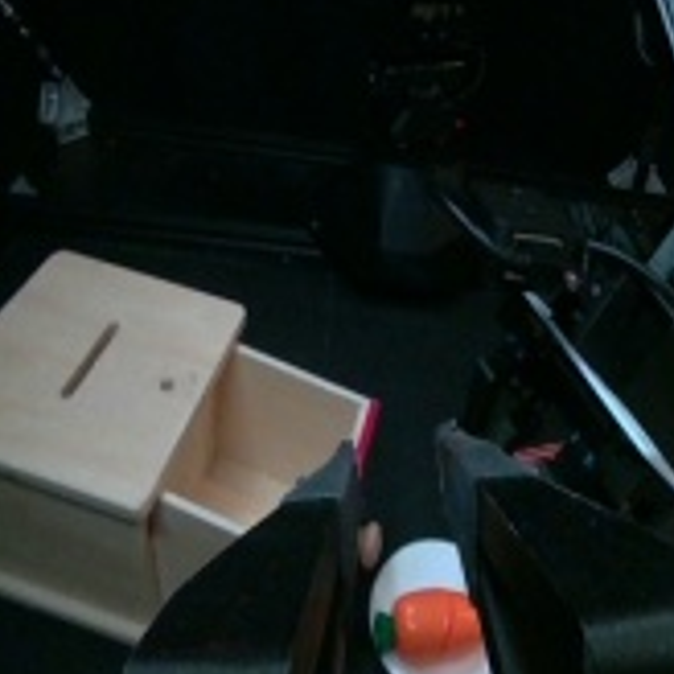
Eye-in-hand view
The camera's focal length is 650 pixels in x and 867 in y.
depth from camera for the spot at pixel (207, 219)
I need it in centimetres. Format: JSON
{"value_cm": 74.2}
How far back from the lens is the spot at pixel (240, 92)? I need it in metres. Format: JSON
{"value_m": 0.875}
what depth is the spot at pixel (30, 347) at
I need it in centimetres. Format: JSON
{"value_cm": 42.5}
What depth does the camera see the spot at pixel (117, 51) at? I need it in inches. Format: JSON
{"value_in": 34.0}
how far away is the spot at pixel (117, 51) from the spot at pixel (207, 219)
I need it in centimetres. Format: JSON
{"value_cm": 25.5}
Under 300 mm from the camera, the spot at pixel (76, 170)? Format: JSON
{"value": false}
